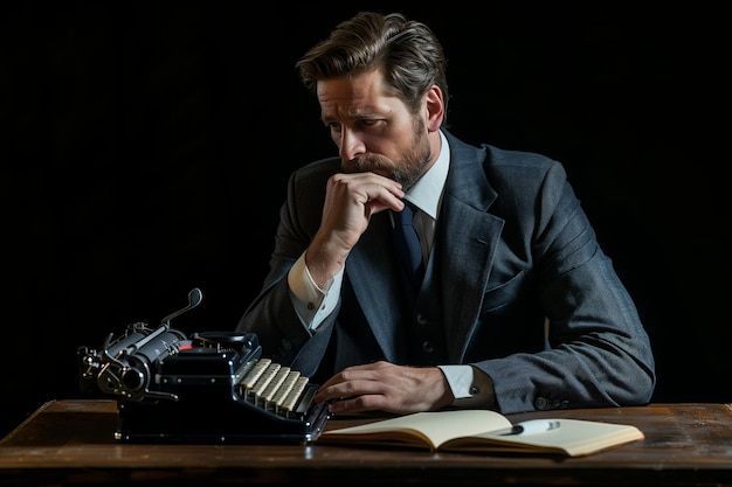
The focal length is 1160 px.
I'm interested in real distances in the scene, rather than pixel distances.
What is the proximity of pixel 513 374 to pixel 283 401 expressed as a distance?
61 cm

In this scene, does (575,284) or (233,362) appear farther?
(575,284)

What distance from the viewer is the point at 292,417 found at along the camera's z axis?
105 inches

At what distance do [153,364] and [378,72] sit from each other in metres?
1.25

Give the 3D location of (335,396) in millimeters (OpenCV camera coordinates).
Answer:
(-75, 371, 2812)

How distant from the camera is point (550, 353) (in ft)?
10.1

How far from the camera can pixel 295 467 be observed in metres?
2.41

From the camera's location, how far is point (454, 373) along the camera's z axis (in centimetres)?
295

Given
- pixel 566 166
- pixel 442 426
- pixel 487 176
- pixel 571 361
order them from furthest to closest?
1. pixel 566 166
2. pixel 487 176
3. pixel 571 361
4. pixel 442 426

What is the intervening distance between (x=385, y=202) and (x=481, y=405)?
28.4 inches

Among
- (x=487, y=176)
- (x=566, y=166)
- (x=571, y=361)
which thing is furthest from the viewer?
(x=566, y=166)

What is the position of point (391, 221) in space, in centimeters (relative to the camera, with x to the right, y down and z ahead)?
(8, -7, 361)

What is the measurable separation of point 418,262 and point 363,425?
3.01 ft

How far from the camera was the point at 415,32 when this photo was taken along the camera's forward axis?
3.63 m

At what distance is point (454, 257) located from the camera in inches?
136

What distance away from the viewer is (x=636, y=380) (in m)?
3.08

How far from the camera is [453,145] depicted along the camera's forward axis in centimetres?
364

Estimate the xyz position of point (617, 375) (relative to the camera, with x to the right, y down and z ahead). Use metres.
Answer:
(0.66, 0.35, 3.06)

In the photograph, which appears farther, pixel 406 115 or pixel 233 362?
pixel 406 115

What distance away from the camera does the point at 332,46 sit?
3.45 metres

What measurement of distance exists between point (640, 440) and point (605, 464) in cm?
25

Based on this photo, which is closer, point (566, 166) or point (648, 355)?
point (648, 355)

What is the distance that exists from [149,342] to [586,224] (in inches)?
56.8
